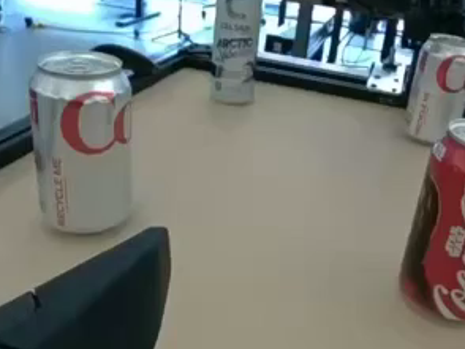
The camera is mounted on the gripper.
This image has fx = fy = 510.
width of the silver-and-red can @ (79, 87): 6.2 centimetres
approx. length of the silver-and-red can @ (79, 87): 12.6 centimetres
